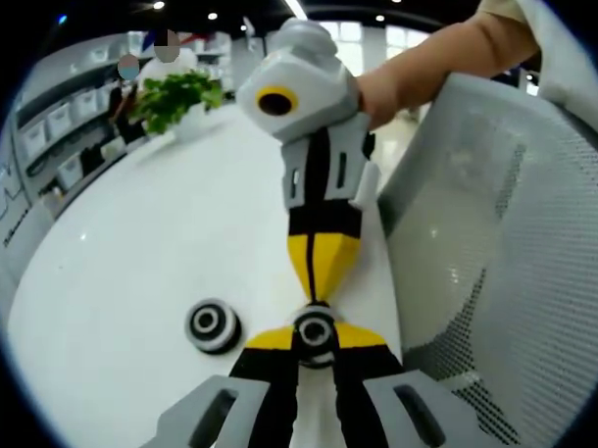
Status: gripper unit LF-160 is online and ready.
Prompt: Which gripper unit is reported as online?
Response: The unit reported as online is LF-160.

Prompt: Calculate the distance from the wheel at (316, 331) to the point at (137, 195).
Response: 462 mm

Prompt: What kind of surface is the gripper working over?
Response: A smooth white tabletop.

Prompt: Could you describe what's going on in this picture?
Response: Through a wide-angle lens, a gripper with black and yellow fingertips reaches toward a small round wheel-like part, while a similar part lies nearby. A second gripper device, with a person's arm beside it, comes in from the top to the same part. A grey mesh container is on the right, and a green plant and shelves are in the background.

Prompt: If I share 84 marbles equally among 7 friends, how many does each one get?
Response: Each friend gets 12 marbles.

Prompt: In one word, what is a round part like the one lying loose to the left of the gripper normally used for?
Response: Rolling

